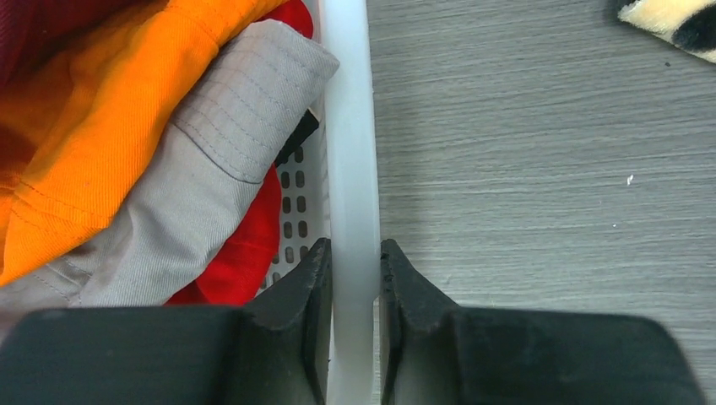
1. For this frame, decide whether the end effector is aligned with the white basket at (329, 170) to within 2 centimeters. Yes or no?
no
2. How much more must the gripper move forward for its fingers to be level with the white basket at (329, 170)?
0.9 centimeters
